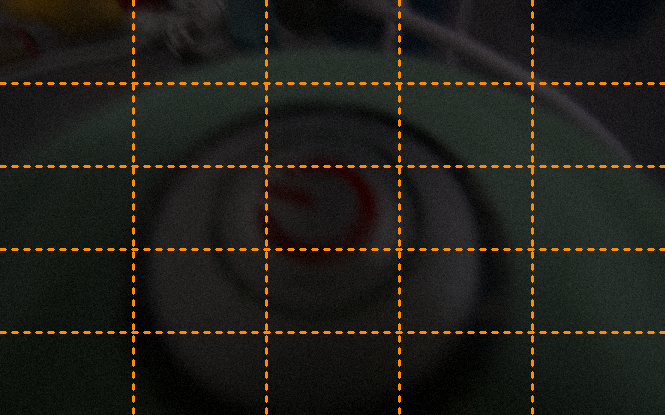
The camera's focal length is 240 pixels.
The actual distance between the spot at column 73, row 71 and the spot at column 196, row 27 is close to 144 millimeters.
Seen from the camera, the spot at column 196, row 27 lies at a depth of 289 millimeters.
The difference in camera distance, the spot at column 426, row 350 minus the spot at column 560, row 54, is -99 millimeters.
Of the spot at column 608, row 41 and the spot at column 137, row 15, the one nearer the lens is the spot at column 608, row 41.
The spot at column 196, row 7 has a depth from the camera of 272 millimeters.
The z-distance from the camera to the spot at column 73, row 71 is 261 millimeters.
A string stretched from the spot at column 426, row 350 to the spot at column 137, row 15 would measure 430 millimeters.
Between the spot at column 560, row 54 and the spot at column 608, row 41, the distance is 27 millimeters.
